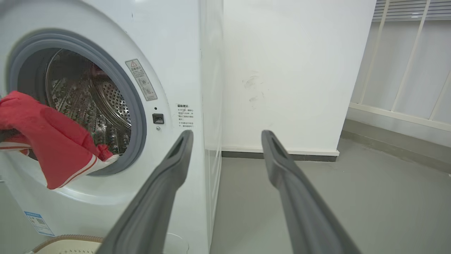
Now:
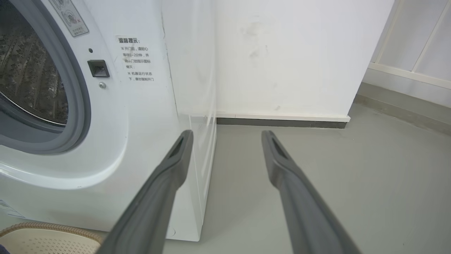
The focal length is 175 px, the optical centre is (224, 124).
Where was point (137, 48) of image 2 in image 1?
[187, 109]
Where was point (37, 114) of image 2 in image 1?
hidden
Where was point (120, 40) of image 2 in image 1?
[178, 105]
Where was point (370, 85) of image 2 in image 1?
[359, 123]
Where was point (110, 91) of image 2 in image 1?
[162, 132]
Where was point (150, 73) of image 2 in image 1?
[192, 123]
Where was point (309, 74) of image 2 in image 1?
[300, 115]
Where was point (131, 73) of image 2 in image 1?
[180, 122]
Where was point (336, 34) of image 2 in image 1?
[318, 85]
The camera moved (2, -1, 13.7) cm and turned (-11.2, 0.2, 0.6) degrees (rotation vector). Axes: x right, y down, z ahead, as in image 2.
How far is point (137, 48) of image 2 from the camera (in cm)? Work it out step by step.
In image 1: (187, 109)
Lens distortion: small
With the camera's turn undone = (187, 109) rotated by (11.2, -0.2, -0.6) degrees = (185, 74)
Shift in x = 185 - 137 = 48 px
Pixels from centre = 185 - 224 = -39 px
Depth = (focal length * move right - pixels from centre * move ahead) / shift = (175 * 2 - (-39) * 13.7) / 48 = (350 - (-534.3)) / 48 = 884.3 / 48 = 18.4 cm
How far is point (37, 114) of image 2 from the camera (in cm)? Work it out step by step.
In image 1: hidden, so can't triangulate
Depth ≈ 39.7 cm
